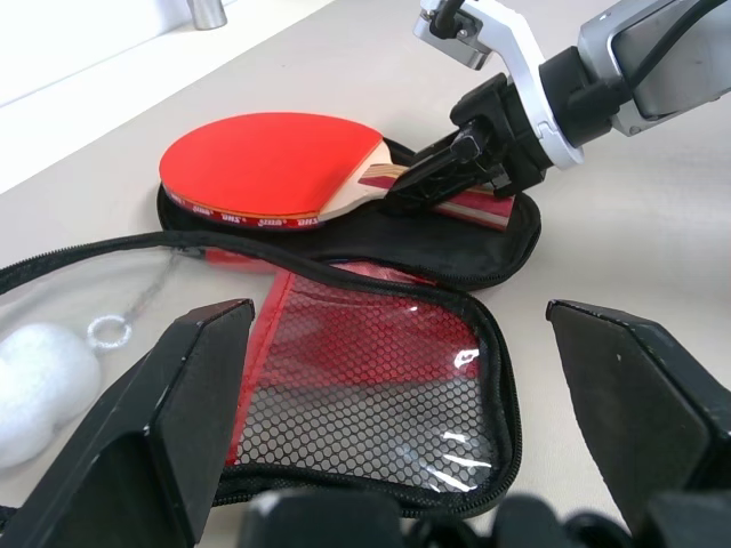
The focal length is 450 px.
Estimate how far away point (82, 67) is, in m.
0.581
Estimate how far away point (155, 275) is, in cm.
27.4
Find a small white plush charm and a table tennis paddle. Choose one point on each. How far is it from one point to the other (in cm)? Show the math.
Small white plush charm: at (49, 368), depth ≈ 20.2 cm
Table tennis paddle: at (265, 170), depth ≈ 30.4 cm
Difference in the image plane ≈ 13.7 cm
Depth difference = 30.4 - 20.2 = 10.2 cm
Straight-line distance = sqrt(difference in the image plane^2 + depth difference^2) = sqrt(13.7^2 + 10.2^2) = 17.1 cm
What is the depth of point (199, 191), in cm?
28.6
